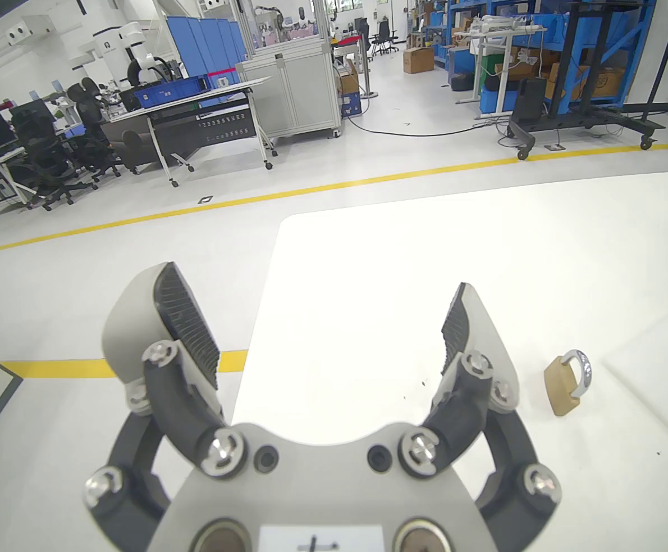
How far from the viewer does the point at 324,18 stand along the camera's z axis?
2.353 m

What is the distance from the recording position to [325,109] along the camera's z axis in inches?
112.95

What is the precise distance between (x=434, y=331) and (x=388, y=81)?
5.811 m

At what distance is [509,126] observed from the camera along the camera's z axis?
2163 mm

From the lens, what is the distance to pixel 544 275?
1.125ft

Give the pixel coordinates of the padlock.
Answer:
(566,383)

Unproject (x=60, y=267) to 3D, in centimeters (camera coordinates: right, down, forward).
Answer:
(-217.7, -6.7, 198.7)

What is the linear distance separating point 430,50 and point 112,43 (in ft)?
17.152

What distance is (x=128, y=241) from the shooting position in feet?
6.751

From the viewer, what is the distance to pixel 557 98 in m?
1.996

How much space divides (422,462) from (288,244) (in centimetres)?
43.6

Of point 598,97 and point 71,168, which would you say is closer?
point 598,97

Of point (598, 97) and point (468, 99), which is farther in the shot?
point (468, 99)

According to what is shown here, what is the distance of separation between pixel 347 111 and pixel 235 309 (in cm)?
327.8

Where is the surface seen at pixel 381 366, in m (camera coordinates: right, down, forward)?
(0.053, 0.100, 0.297)

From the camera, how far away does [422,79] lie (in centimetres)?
456.2

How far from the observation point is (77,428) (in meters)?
1.037

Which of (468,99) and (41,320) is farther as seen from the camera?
(468,99)
